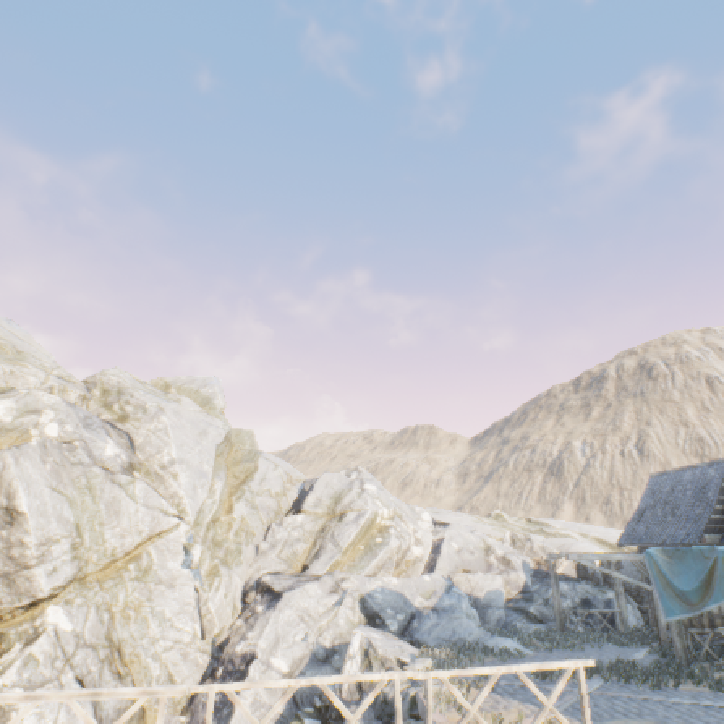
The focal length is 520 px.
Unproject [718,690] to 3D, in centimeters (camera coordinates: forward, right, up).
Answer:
(1244, 848, -772)

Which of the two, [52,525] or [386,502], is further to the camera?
[386,502]

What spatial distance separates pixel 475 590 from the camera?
2457 cm

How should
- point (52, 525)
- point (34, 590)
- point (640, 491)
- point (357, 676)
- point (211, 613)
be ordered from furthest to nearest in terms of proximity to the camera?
point (640, 491) → point (211, 613) → point (52, 525) → point (34, 590) → point (357, 676)

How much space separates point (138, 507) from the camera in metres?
21.5

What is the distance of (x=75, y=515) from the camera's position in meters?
19.9

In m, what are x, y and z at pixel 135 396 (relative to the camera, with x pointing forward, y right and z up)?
(26.26, -10.87, -1.52)

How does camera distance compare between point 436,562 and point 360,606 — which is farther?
point 436,562

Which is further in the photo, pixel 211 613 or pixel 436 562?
pixel 436 562

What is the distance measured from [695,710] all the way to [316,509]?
59.6 ft

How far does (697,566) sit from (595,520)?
6357cm

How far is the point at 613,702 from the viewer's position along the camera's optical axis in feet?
38.5

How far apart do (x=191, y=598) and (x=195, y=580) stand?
2.14 ft

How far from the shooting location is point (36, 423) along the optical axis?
2118 centimetres

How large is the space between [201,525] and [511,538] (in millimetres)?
17483

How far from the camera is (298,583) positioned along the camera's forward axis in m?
21.6

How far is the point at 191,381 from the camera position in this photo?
1198 inches

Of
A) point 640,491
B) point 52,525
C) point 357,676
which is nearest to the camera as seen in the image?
point 357,676

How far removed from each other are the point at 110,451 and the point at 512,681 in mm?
17101

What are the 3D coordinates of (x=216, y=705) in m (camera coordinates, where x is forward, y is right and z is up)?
(18.02, -4.54, -10.86)

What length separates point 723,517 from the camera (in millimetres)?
17256

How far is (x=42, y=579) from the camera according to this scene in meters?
17.9

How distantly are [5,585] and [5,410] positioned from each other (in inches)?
258
